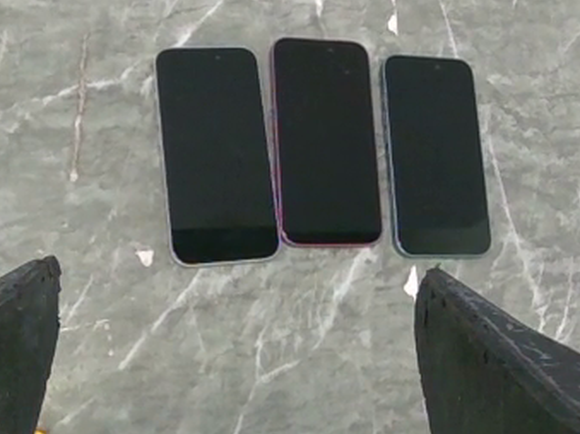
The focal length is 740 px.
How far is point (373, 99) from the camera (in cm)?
52.6
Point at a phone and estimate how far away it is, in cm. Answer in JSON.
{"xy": [211, 98], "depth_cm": 49.1}
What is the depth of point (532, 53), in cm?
57.3
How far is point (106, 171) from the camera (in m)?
0.469
